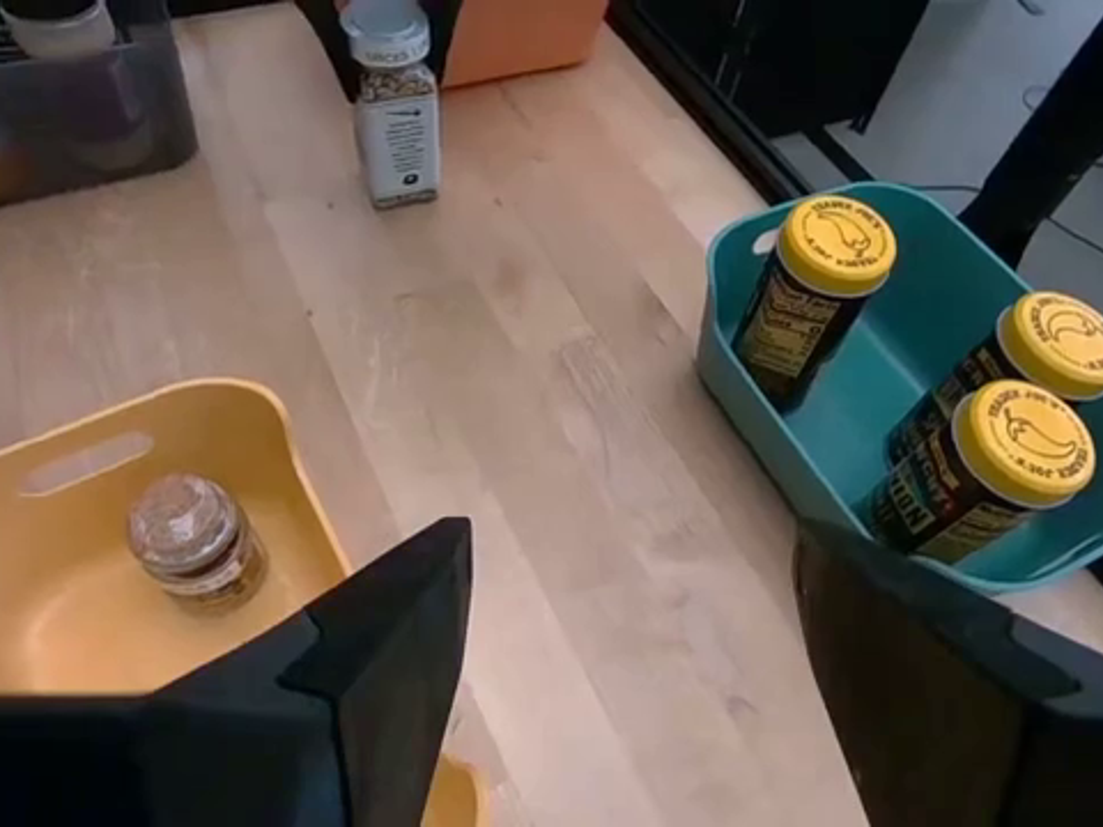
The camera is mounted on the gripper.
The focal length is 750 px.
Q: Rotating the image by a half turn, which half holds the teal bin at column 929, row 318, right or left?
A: left
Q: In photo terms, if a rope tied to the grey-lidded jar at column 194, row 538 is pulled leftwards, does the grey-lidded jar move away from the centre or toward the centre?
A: away from the centre
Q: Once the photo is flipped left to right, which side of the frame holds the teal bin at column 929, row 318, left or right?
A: left
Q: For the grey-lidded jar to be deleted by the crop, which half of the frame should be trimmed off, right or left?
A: left
